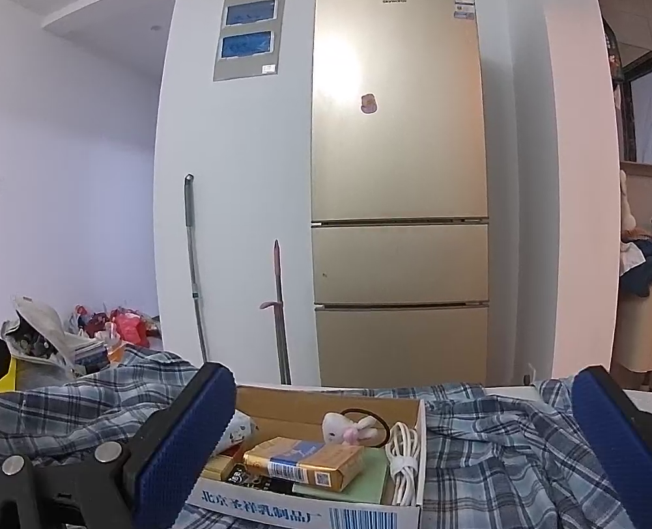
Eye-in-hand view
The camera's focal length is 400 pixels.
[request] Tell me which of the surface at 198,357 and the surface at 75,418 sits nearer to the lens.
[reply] The surface at 75,418
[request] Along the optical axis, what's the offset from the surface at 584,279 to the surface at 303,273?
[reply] Approximately 62.6 centimeters
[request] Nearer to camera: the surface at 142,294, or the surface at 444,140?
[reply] The surface at 444,140
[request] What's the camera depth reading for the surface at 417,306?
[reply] Approximately 115.3 centimeters
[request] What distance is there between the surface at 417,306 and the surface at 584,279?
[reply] Approximately 57.6 centimeters
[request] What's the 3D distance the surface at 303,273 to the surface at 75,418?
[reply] Approximately 137.9 centimeters
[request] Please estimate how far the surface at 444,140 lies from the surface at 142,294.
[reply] Approximately 319.0 centimeters
